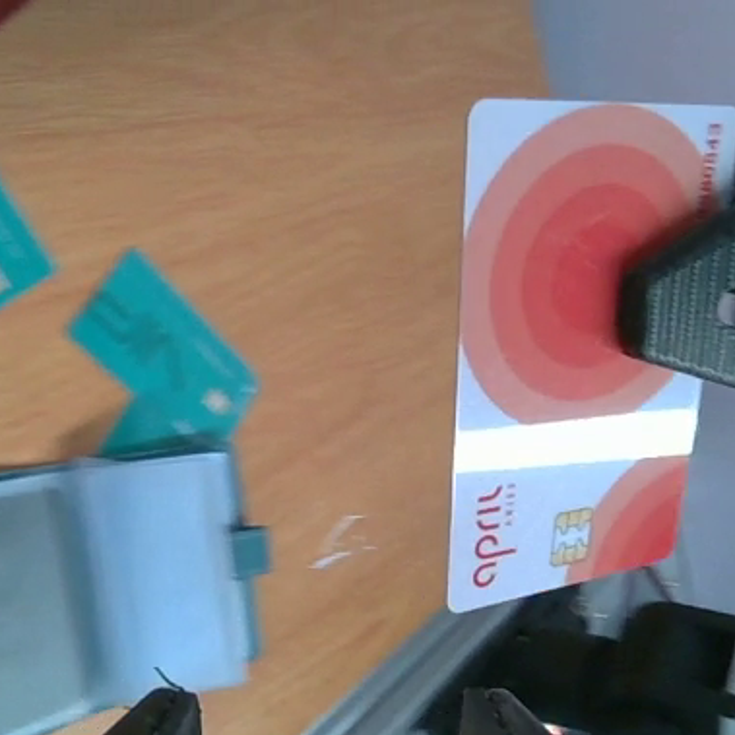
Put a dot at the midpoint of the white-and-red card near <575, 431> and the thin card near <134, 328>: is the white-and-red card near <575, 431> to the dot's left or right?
Right.

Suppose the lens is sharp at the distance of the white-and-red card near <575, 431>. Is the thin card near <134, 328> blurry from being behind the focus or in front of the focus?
Behind the focus.

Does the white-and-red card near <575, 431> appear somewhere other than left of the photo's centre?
Yes.

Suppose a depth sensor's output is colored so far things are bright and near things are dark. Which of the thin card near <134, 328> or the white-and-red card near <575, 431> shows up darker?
The white-and-red card.

